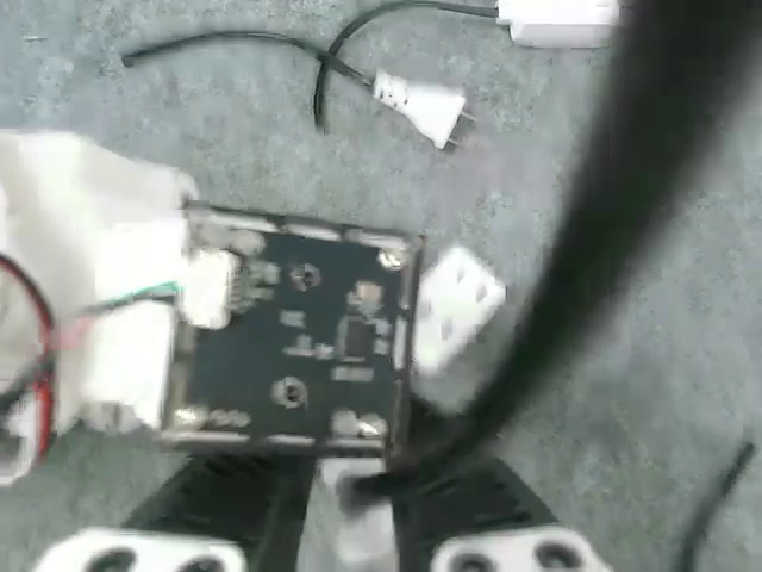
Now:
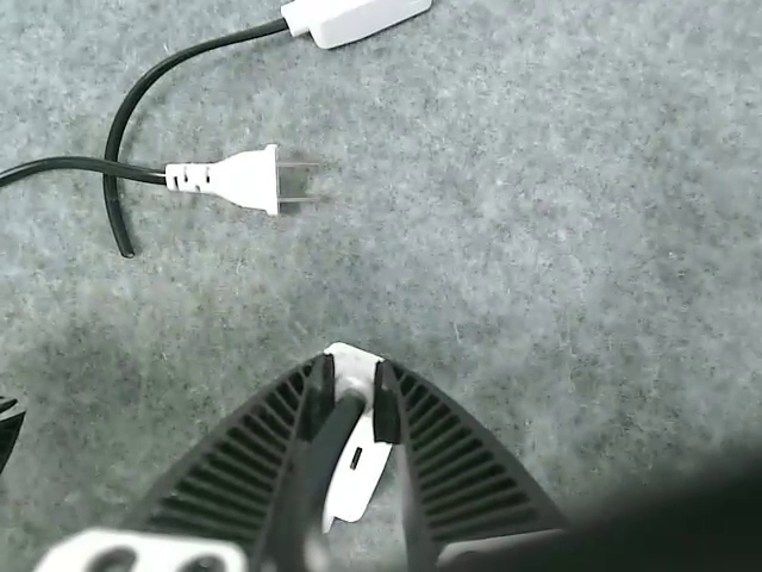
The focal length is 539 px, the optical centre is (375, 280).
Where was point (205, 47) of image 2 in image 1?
[427, 3]
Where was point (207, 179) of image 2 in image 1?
[405, 101]
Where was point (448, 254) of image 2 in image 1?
[547, 226]
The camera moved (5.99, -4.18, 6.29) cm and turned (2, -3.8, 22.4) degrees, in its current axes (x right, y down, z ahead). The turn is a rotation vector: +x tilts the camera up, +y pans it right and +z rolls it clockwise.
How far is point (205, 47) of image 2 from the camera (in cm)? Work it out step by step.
Match in image 1: (427, 3)
Lens distortion: small
Corrected for the turn = (427, 3) rotated by (-2, 3.8, -22.4) degrees = (357, 20)
Shift in x = 357 - 205 = 152 px
Pixels from centre = 357 - 375 = -18 px
Depth = (focal length * move right - pixels from centre * move ahead) / shift = (539 * 5.99 - (-18) * 6.29) / 152 = (3228.61 - (-113.22)) / 152 = 3341.83 / 152 = 22.0 cm
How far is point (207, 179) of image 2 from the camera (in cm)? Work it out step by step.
Match in image 1: (405, 101)
Lens distortion: small
Corrected for the turn = (405, 101) rotated by (-2, 3.8, -22.4) degrees = (373, 116)
Shift in x = 373 - 207 = 166 px
Pixels from centre = 373 - 375 = -2 px
Depth = (focal length * move right - pixels from centre * move ahead) / shift = (539 * 5.99 - (-2) * 6.29) / 166 = (3228.61 - (-12.58)) / 166 = 3241.19 / 166 = 19.5 cm
